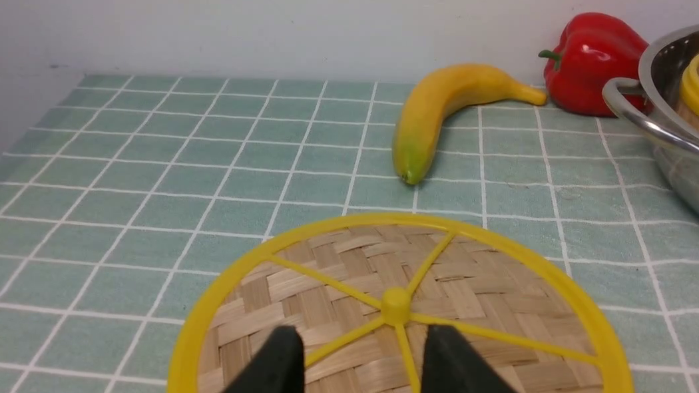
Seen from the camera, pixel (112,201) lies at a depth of 42.1 cm.
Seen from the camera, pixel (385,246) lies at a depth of 33.6 cm.
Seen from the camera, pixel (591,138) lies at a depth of 46.6 cm.
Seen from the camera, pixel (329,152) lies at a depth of 46.4 cm.
